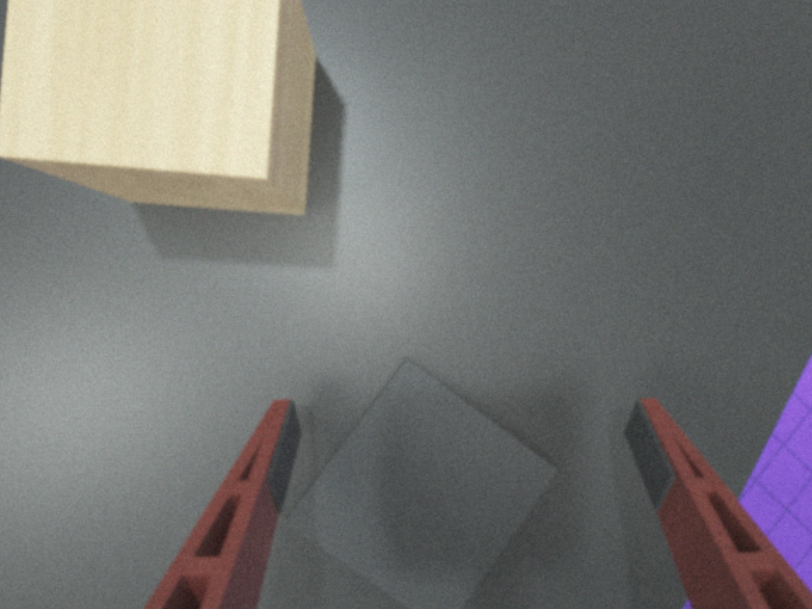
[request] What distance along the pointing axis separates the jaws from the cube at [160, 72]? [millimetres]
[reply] 14 millimetres
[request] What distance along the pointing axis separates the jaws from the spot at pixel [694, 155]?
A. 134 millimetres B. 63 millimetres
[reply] B. 63 millimetres
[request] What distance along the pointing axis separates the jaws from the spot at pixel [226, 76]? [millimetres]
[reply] 15 millimetres
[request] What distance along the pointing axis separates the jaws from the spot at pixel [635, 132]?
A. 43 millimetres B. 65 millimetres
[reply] B. 65 millimetres
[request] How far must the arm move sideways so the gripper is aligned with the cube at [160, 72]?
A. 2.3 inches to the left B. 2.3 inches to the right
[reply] A. 2.3 inches to the left
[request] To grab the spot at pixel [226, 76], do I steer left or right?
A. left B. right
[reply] A. left
